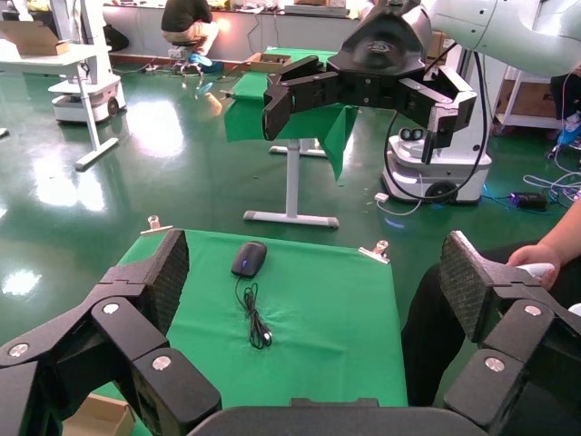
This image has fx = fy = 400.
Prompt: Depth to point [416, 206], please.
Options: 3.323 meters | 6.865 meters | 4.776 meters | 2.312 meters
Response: 2.312 meters

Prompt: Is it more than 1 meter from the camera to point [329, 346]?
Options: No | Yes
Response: No

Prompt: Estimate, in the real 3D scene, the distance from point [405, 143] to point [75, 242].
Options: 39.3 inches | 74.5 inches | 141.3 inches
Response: 74.5 inches

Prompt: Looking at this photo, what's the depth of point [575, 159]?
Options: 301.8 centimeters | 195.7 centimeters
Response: 301.8 centimeters

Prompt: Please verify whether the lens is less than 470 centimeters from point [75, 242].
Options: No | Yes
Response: Yes

